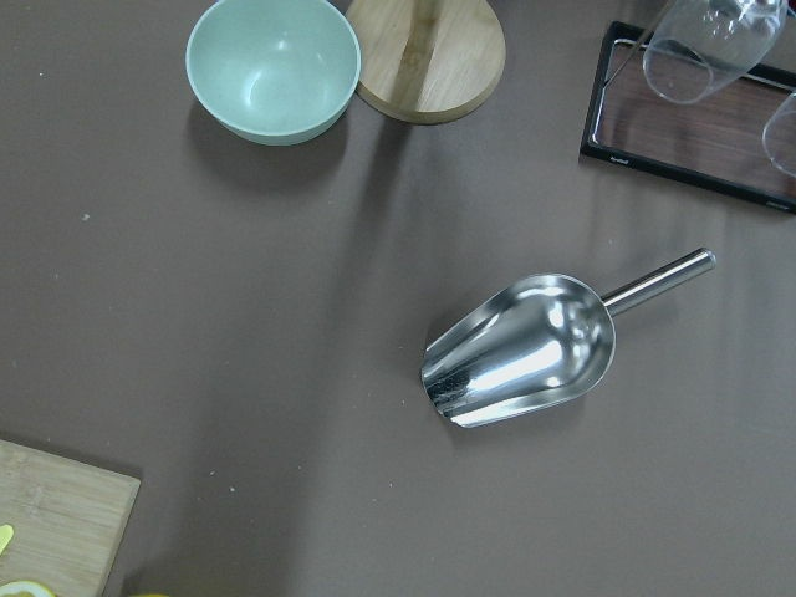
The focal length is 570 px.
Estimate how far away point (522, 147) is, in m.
0.51
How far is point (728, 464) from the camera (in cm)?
46.1
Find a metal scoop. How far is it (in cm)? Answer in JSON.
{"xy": [535, 347], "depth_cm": 44.3}
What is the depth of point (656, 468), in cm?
45.6
